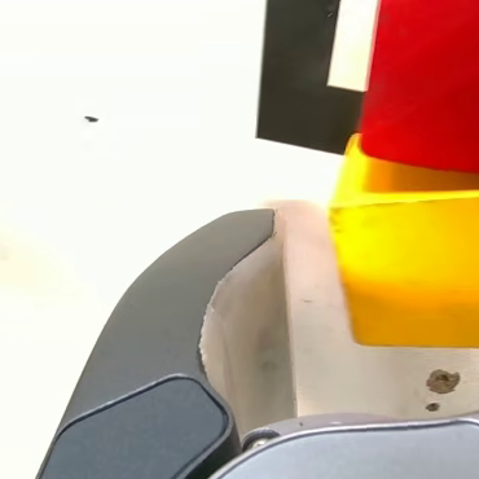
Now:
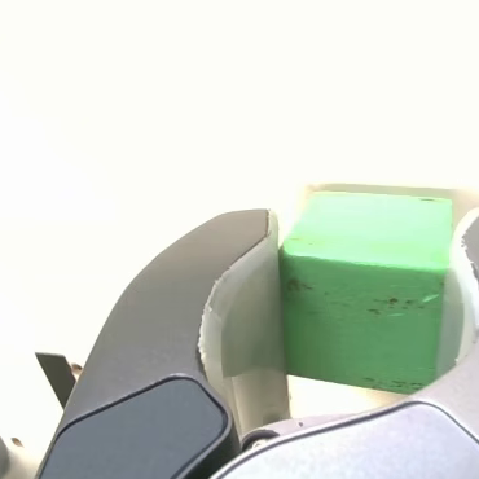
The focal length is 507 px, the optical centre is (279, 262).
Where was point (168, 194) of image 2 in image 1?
out of view
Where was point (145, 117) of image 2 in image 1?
out of view
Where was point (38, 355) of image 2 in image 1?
out of view
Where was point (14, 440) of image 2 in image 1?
out of view
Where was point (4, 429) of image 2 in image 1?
out of view
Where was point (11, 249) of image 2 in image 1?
out of view
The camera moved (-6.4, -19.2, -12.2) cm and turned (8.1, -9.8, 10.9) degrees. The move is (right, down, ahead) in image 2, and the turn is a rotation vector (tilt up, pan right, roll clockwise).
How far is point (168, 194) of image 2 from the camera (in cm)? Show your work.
Match in image 1: out of view, so can't triangulate
Estimated depth ≈ 18.7 cm
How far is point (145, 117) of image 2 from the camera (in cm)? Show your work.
Match in image 1: out of view, so can't triangulate
Estimated depth ≈ 17.3 cm
